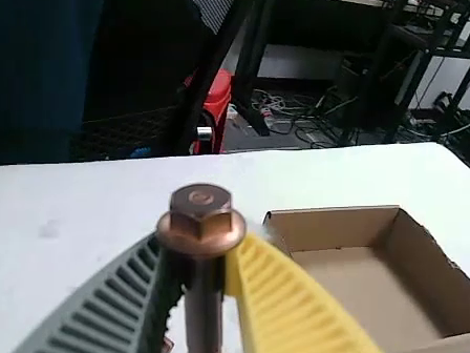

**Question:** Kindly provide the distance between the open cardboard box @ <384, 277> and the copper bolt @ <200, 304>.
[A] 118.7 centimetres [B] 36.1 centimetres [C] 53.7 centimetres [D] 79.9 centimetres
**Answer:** [B]

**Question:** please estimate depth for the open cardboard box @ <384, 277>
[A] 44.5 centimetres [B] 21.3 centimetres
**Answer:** [A]

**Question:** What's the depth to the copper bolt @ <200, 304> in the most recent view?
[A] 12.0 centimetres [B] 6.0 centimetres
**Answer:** [A]

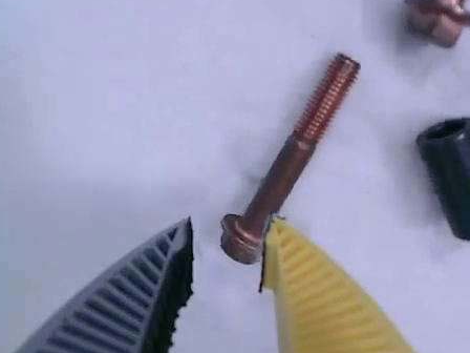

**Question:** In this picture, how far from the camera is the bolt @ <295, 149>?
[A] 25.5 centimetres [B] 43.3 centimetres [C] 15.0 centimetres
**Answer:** [C]

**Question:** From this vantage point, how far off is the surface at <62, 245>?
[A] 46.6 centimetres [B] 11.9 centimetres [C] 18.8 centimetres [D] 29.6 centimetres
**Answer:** [C]

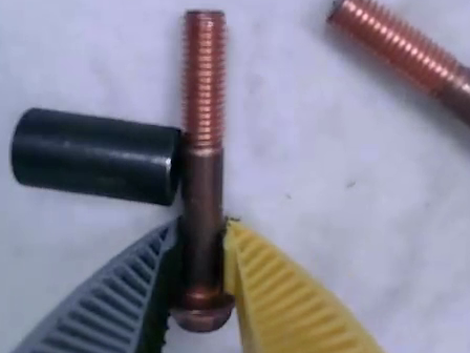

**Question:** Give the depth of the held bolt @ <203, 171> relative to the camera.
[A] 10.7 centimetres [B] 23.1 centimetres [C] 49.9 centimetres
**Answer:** [A]

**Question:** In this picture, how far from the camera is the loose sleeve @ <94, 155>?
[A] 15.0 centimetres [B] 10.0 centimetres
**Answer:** [B]

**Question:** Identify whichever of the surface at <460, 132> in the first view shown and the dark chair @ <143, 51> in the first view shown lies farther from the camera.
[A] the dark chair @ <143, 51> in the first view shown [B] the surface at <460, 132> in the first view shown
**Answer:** [B]

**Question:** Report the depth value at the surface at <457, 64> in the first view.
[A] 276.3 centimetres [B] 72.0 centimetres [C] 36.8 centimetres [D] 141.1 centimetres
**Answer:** [A]

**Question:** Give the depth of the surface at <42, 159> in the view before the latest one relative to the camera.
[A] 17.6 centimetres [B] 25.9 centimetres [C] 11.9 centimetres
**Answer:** [A]

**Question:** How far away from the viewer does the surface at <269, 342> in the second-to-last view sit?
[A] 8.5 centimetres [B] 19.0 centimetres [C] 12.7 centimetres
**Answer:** [B]

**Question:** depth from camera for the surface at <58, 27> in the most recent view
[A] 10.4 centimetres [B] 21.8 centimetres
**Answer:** [A]

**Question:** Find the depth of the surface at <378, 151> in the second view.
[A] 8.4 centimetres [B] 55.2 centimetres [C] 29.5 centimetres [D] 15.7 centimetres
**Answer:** [D]

